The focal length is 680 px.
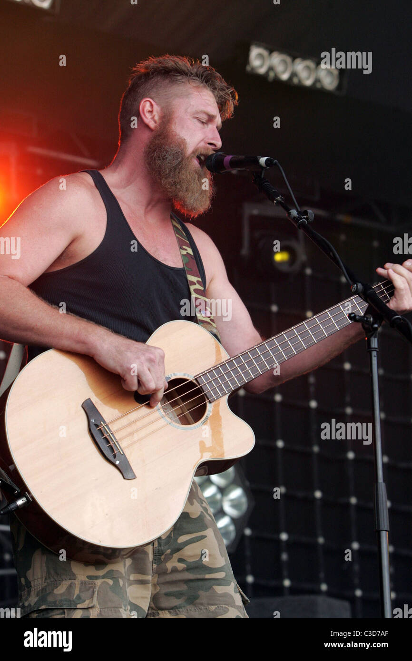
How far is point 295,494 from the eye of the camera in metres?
5.96

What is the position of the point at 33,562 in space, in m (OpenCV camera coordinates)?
(-0.55, 0.74, 2.17)

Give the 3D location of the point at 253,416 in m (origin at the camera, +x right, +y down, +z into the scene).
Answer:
(0.42, 0.76, 5.96)

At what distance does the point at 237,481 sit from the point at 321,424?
4.43ft

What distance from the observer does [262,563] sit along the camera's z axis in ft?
18.9

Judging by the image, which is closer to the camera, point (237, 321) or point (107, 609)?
point (107, 609)

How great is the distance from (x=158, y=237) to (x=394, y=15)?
2669 millimetres

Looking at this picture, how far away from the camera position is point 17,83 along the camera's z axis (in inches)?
176

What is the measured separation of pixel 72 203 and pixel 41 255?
9.8 inches

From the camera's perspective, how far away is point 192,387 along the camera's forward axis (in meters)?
2.49

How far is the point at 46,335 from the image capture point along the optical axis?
7.38 feet

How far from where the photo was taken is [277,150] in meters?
5.18

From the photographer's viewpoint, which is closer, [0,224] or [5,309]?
[5,309]

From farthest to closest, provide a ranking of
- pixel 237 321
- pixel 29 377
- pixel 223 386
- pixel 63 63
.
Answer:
1. pixel 63 63
2. pixel 237 321
3. pixel 223 386
4. pixel 29 377

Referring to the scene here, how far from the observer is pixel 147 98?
305 cm

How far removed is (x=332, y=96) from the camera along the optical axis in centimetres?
500

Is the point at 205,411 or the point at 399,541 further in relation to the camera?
the point at 399,541

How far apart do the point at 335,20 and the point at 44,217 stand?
298cm

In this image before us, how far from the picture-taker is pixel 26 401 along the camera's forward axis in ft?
6.83

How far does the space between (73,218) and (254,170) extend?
694mm

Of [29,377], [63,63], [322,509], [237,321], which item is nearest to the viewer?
[29,377]

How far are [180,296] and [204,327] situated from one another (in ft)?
0.54

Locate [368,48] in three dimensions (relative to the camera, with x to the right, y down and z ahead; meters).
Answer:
(1.12, -1.94, 4.65)
